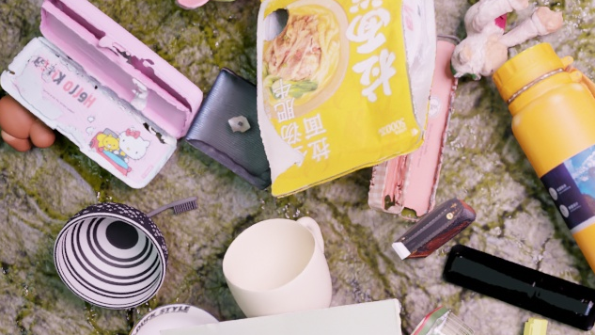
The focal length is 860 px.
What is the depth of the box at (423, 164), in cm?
85.0
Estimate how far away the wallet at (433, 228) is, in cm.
81.1
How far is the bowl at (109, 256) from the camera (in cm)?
94.5
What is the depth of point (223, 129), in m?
0.881
